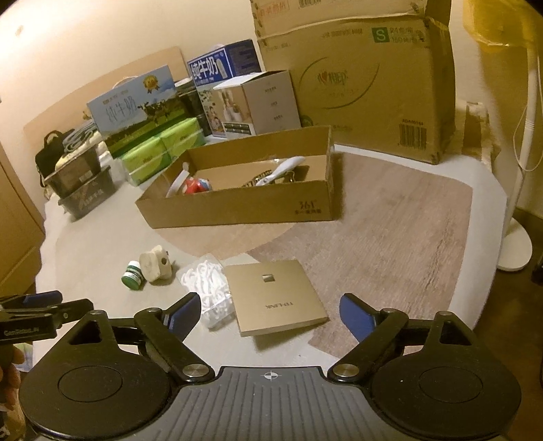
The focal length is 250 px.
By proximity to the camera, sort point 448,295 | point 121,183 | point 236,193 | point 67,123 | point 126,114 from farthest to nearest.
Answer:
point 67,123 → point 121,183 → point 126,114 → point 236,193 → point 448,295

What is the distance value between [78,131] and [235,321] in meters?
1.409

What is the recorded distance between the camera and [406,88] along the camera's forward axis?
351 mm

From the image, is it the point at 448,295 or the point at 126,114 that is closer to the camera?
the point at 448,295

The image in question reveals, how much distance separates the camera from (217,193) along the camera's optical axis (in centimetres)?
35.9

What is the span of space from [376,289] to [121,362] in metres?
0.250

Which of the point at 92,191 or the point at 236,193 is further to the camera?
the point at 92,191

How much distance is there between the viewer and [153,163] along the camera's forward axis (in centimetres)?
67.3

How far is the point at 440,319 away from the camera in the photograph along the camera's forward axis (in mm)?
72

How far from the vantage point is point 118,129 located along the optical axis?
2.035ft

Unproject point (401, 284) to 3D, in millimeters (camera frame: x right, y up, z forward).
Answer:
(139, -67, 242)

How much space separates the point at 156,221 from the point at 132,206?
18.7 cm

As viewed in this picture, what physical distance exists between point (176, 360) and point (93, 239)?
1.927 ft

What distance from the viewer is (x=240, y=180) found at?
1.671 ft

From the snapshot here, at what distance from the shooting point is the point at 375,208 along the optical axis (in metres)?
0.347

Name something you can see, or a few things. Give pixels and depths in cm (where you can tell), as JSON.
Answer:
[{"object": "cream block", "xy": [154, 265], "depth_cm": 31.6}, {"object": "flat gold box", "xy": [274, 296], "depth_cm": 24.8}, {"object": "white fan stand", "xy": [517, 244]}, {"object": "shallow cardboard tray", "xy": [237, 209], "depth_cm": 37.1}, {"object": "green-capped jar", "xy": [132, 275], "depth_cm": 32.2}]

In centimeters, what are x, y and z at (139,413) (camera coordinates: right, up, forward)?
(-2.7, -3.9, 3.6)

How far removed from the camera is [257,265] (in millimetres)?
286
